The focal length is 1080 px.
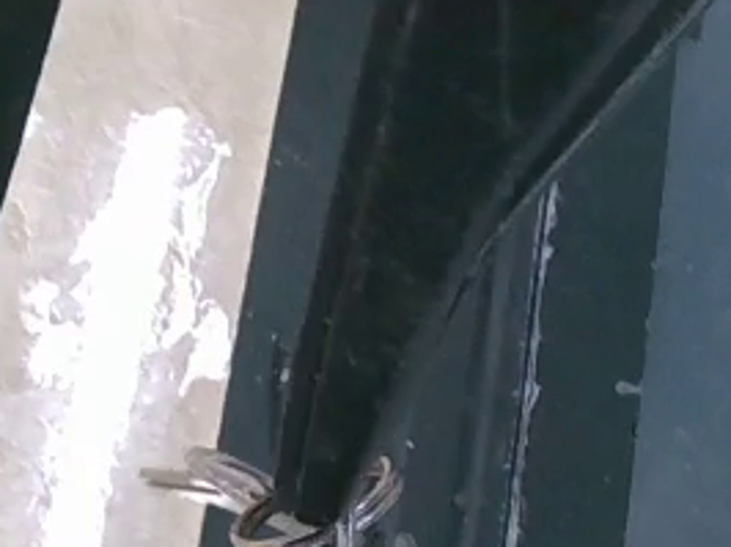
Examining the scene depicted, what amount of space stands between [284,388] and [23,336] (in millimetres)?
78

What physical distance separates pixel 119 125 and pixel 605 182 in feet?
0.571

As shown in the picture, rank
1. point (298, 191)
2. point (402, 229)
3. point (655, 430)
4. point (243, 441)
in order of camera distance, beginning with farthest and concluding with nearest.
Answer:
1. point (655, 430)
2. point (298, 191)
3. point (243, 441)
4. point (402, 229)

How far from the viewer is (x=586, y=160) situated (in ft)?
1.270

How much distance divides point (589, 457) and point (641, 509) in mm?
30

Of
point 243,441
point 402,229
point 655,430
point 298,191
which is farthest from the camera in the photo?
point 655,430

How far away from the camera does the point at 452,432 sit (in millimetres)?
348

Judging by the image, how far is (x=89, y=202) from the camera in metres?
0.312

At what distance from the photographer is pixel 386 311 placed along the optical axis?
0.075 meters

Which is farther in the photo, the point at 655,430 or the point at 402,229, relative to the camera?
the point at 655,430

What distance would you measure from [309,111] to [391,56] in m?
0.290

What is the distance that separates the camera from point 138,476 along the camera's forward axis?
30.3 cm

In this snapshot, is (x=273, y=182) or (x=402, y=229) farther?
(x=273, y=182)

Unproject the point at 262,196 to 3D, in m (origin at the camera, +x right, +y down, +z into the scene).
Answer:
(-0.031, -0.023, 0.337)

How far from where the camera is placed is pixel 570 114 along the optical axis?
0.063m

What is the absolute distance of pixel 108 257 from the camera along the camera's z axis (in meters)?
0.311

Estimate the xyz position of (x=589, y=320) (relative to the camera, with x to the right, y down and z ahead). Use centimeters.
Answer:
(8.0, 1.7, 37.7)

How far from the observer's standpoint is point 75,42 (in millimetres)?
318

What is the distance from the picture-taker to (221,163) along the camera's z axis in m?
0.332

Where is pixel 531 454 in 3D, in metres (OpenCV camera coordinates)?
(0.056, 0.061, 0.356)

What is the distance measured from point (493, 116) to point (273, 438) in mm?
270
